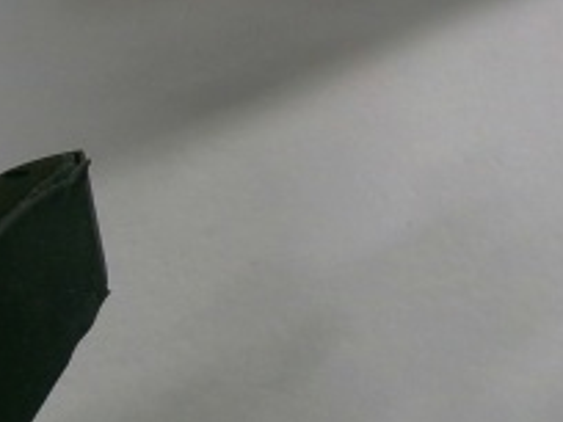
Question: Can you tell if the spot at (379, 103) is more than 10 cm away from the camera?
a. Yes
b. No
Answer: a.

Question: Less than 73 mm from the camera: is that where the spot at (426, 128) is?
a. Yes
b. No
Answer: b.

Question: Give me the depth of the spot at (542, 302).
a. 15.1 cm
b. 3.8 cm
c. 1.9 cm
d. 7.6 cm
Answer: a.

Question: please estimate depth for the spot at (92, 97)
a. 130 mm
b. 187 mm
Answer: b.

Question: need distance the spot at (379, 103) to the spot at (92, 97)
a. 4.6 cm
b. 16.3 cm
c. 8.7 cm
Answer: c.

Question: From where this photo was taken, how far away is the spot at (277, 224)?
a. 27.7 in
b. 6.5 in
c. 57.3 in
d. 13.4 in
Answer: b.

